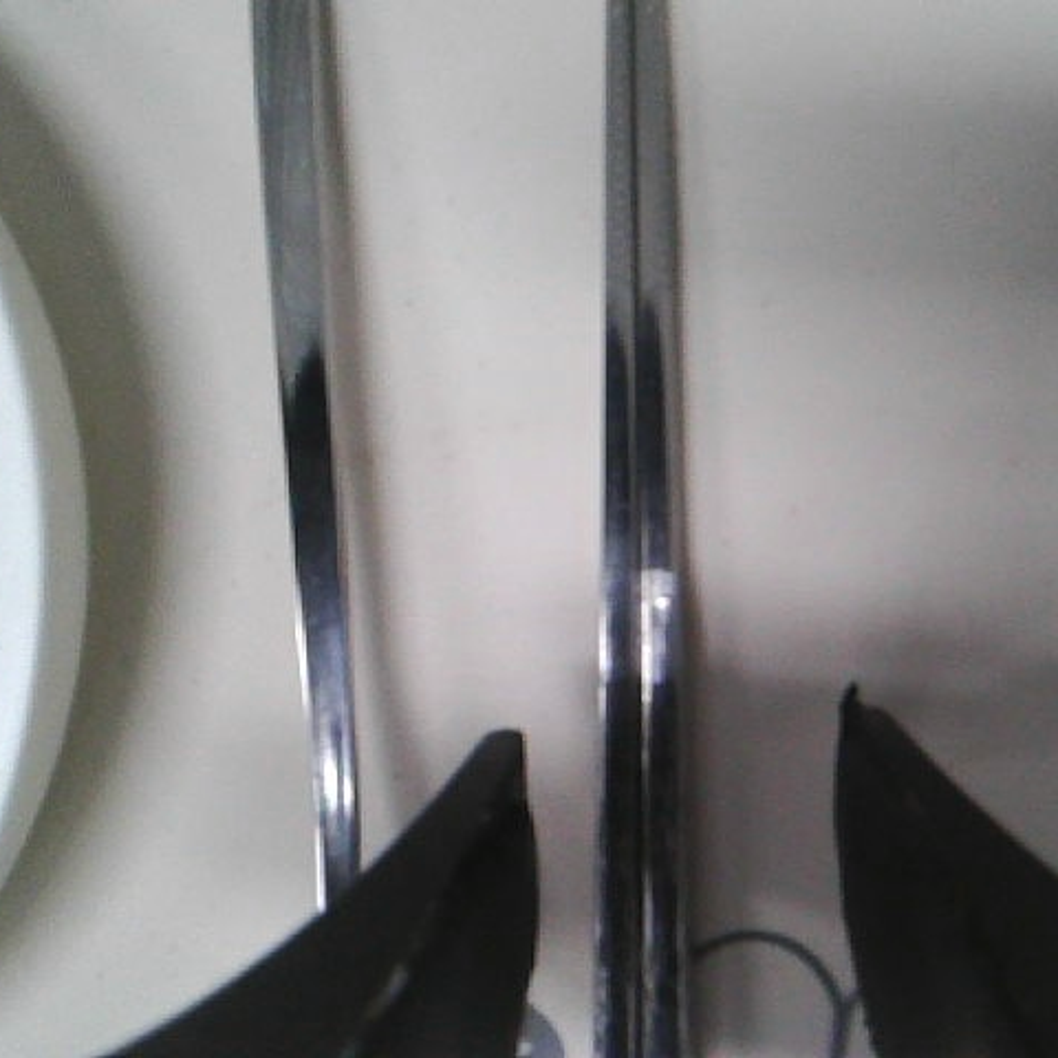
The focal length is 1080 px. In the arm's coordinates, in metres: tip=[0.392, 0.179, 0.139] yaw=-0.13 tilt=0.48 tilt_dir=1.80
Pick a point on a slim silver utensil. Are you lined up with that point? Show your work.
Slim silver utensil: at (640, 997)
Going straight down, the gripper lands at: (723, 767)
Gap right in the image ≈ -0.011 m
Gap up in the image ≈ -0.029 m
Image right, in the arm's axes = (cos(yaw), sin(yaw)) = (cos(-0.13), sin(-0.13)) = (0.992, -0.130)
Image up, in the arm's axes = (-sin(yaw), cos(yaw)) = (0.130, 0.992)
Move = gap right * image right + gap up * image up = -0.011 * (0.992, -0.130) + (-0.029) * (0.130, 0.992) = (-0.015, -0.027) m
New position = tip + move = (0.392, 0.179) + (-0.015, -0.027) = (0.377, 0.152) m
Length of the move = sqrt((-0.015)^2 + (-0.027)^2) = 0.031 m
Lined up (within 0.02 m)? 0.031 >= 0.02, so no
